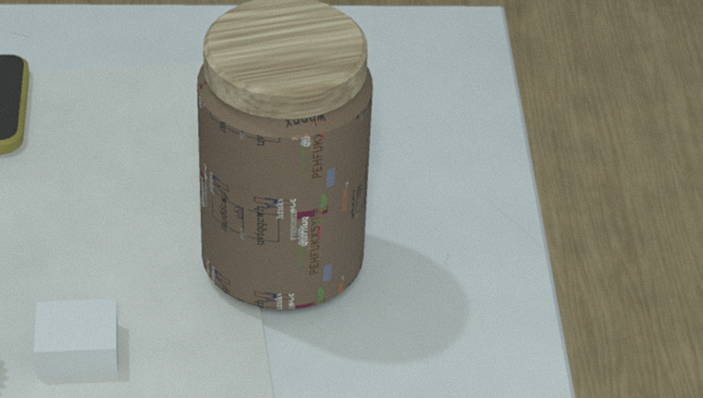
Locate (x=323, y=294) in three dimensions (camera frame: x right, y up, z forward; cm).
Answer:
(-1.2, -4.0, 74.1)

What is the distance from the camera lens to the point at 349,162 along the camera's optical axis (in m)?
0.703

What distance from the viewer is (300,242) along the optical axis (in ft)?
2.350

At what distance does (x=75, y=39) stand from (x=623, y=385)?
122.4 cm

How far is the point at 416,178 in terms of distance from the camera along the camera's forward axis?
2.685ft

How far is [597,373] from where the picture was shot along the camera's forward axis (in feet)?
6.581

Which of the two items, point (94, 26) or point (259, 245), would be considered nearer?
point (259, 245)

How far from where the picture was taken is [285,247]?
0.717 metres

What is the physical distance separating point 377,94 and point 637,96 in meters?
1.572

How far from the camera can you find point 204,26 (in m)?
0.901

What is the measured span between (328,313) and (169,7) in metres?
0.233

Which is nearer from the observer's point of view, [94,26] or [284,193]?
[284,193]

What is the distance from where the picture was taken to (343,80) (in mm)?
677

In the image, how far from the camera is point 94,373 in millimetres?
715

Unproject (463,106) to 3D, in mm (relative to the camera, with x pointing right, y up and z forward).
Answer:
(54, 45, 860)

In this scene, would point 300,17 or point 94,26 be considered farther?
point 94,26

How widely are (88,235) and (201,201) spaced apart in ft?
0.225
